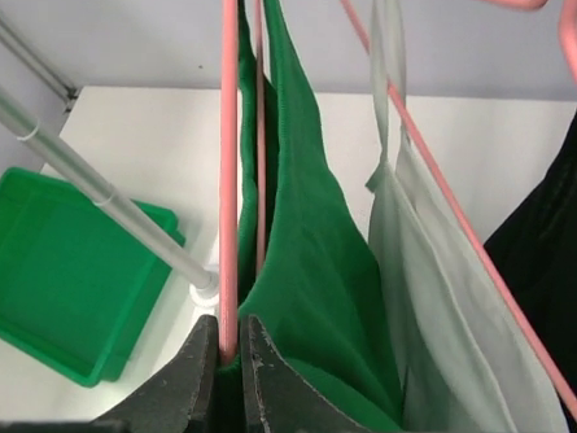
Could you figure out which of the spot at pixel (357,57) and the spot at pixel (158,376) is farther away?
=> spot at pixel (357,57)
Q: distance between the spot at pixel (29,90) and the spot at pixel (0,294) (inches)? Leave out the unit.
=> 15.3
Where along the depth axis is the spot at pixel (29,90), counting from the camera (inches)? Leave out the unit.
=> 36.0
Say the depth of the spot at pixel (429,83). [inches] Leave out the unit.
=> 27.1
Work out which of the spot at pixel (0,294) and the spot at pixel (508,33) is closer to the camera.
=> spot at pixel (508,33)
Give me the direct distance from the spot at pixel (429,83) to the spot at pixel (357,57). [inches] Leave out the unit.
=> 3.9
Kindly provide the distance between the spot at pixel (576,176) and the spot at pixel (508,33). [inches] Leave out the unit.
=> 12.9
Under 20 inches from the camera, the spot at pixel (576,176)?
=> Yes
